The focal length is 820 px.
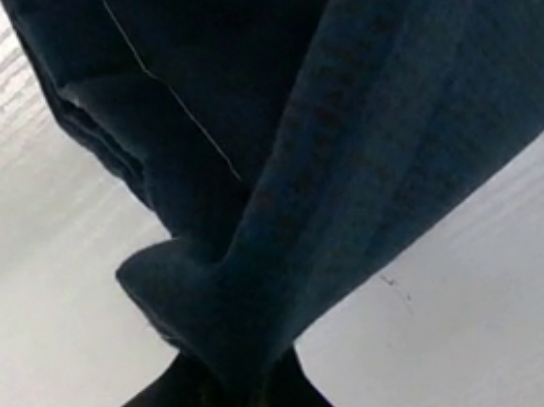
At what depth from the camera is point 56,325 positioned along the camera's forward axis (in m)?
0.220

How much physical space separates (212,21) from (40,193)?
0.205ft

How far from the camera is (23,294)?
0.216m

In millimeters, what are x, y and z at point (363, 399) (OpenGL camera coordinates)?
(26, -56, -231)

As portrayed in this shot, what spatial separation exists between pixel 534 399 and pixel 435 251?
59 mm

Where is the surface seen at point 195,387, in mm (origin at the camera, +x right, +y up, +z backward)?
(-10, -23, -102)

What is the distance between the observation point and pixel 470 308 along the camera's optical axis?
219 mm

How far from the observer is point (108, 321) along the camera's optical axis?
22.0 centimetres

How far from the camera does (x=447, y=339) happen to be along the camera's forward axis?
22.3cm

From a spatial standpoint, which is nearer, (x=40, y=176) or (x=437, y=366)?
(x=40, y=176)

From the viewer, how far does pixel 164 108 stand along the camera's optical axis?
0.185 meters

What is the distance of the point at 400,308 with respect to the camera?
219 mm

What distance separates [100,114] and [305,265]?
0.230 feet

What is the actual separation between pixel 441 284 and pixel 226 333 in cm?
10.4

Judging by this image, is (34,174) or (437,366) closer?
(34,174)

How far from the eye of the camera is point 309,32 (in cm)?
18.1

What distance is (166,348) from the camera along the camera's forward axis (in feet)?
0.734

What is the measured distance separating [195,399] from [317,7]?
107mm

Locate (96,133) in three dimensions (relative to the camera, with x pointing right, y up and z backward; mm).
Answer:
(-40, 16, -188)
